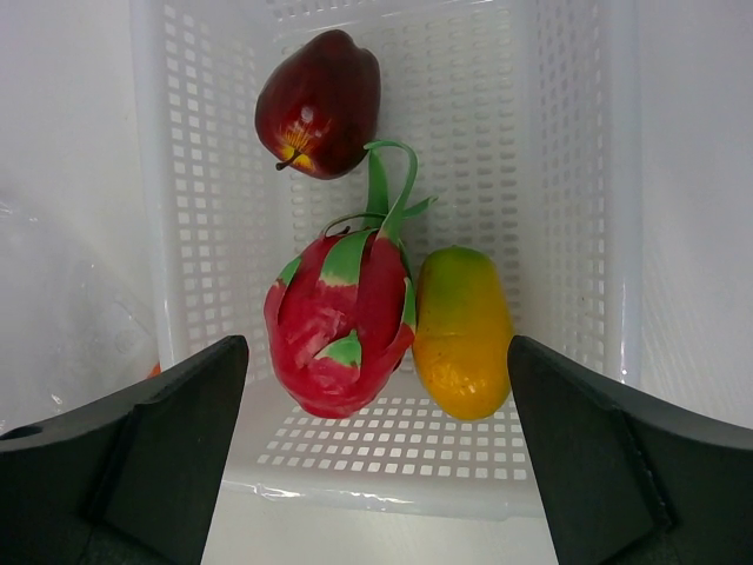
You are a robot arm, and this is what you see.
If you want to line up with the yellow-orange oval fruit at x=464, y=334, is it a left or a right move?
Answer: Right, no doubt.
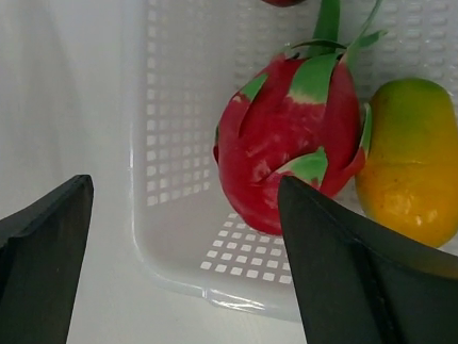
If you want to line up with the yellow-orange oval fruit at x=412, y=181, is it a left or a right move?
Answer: Right, no doubt.
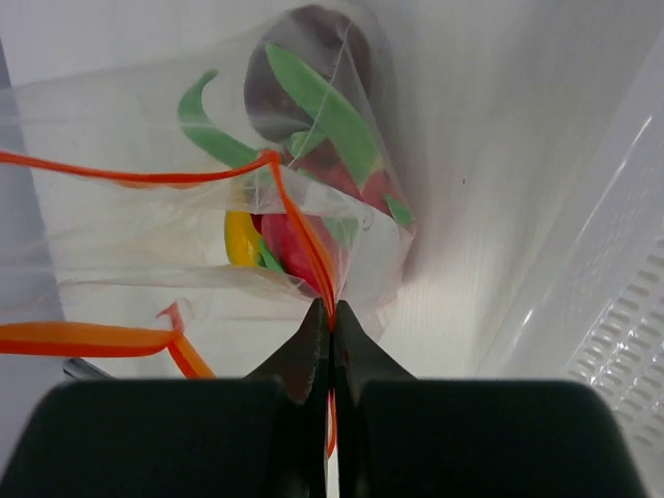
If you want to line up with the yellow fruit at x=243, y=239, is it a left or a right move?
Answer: Left, no doubt.
